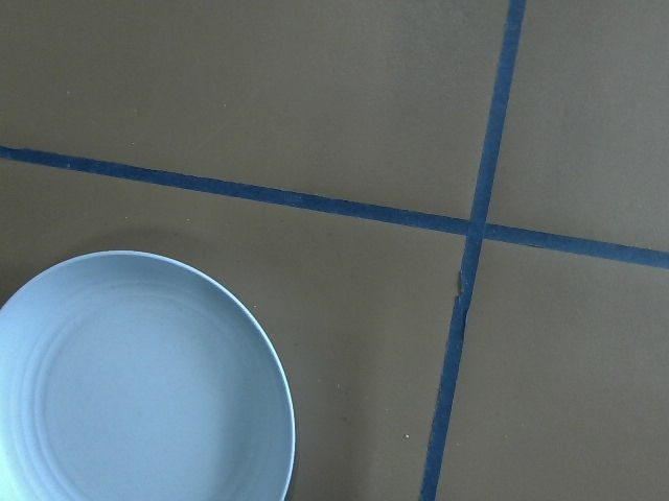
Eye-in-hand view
Comparing the surface at (0, 227) and the surface at (551, 180), the smaller distance from the camera belongs to the surface at (551, 180).
The real-world distance between the surface at (381, 269) and the surface at (135, 27) is approximately 241 mm.
The straight-line distance between the surface at (0, 227) and the surface at (415, 454) is 335 mm.
From where the picture was taken, the surface at (381, 269) is about 318 mm away.
The surface at (16, 385) appears at a camera distance of 328 mm.
The surface at (415, 454) has a depth from the camera of 317 mm.
Between the surface at (421, 123) and the surface at (16, 385), the distance is 325 mm.
